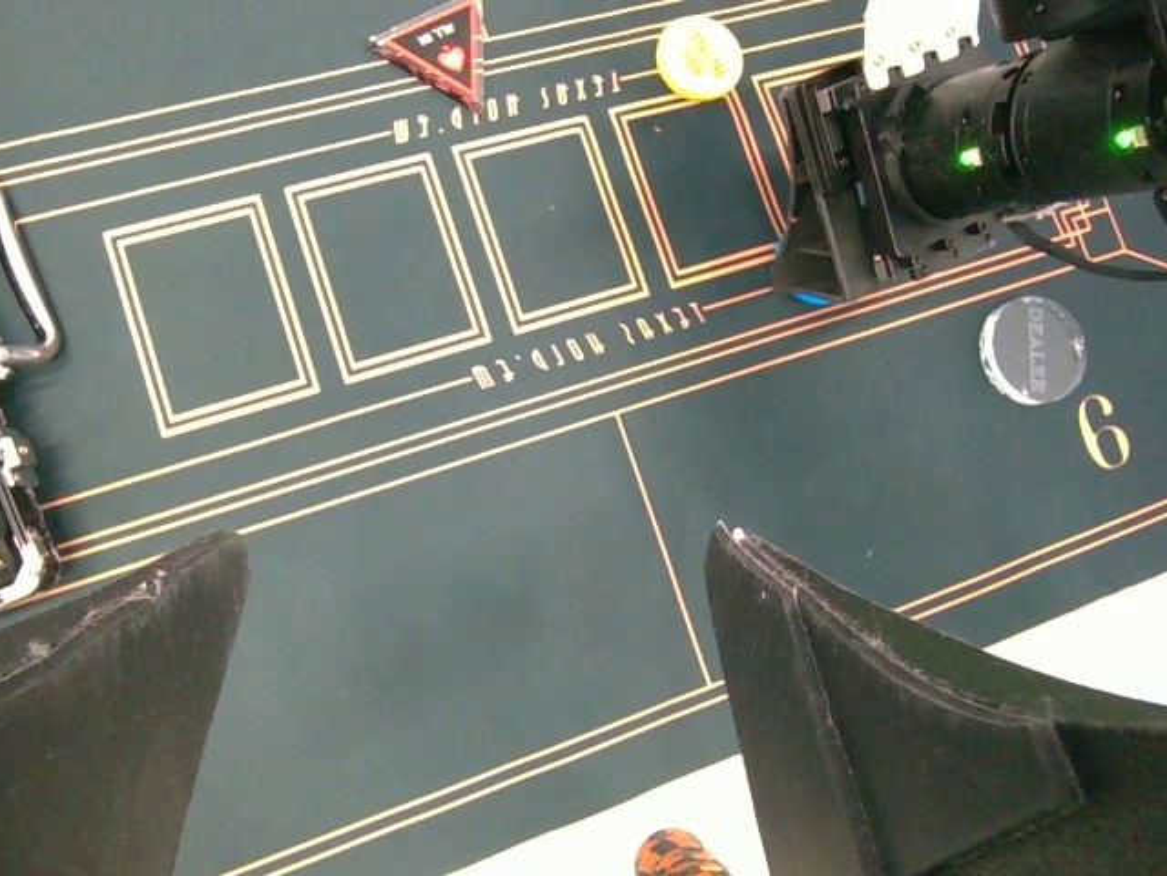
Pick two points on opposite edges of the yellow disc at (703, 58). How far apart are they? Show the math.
Real span ~ 5.1 cm
Edges: (657, 58), (743, 58)
Span in the image = 743 - 657 = 86 px
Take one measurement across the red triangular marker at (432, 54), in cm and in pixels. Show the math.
Real span ~ 5.2 cm
Edges: (383, 54), (480, 54)
Span in the image = 480 - 383 = 97 px
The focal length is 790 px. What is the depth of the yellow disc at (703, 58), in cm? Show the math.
Distance = focal length * real span / span in the image = 790 * 5.1 / 86 = 46.8 cm
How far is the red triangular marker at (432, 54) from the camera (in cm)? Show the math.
Distance = focal length * real span / span in the image = 790 * 5.2 / 97 = 42.4 cm
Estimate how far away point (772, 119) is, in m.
0.457
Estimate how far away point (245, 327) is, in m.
0.397
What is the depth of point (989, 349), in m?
0.458
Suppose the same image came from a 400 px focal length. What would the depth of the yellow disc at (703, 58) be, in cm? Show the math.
Distance = focal length * real span / span in the image = 400 * 5.1 / 86 = 23.7 cm
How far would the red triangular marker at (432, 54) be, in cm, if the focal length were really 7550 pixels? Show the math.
Distance = focal length * real span / span in the image = 7550 * 5.2 / 97 = 404.7 cm
